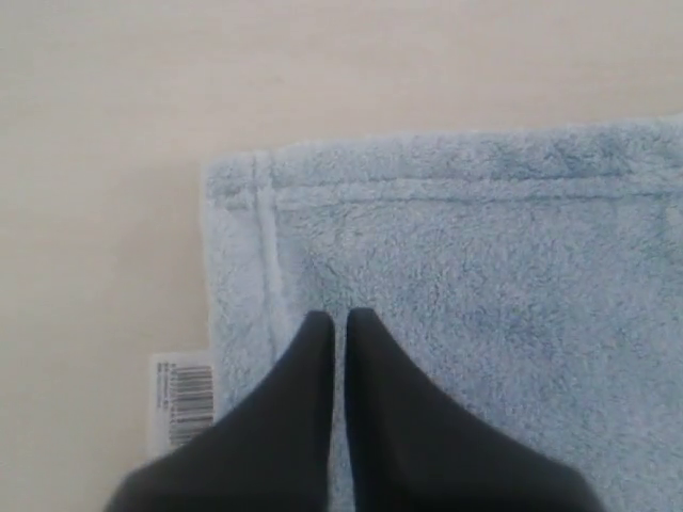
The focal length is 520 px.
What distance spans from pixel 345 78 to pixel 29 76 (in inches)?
4.42

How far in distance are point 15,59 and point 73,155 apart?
0.044 m

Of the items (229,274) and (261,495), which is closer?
(261,495)

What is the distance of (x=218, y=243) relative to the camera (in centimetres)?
16.6

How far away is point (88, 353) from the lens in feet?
0.555

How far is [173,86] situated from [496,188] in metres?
0.114

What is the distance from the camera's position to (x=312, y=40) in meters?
0.183

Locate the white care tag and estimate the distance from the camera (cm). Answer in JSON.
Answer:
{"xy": [181, 399], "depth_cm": 16.3}

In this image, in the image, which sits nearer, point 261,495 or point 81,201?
point 261,495

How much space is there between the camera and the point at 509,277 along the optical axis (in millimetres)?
162

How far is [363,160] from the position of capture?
0.167 meters

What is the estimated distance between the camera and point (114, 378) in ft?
0.548

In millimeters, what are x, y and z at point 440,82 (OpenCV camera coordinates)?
(34, -51, 178)

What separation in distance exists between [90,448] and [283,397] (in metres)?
0.118

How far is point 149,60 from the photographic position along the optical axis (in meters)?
0.186

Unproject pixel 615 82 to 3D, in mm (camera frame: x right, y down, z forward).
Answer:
(91, -49, 175)

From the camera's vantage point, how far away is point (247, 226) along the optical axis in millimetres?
166

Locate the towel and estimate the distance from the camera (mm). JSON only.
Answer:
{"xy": [480, 267], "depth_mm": 163}

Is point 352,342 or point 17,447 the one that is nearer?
point 352,342
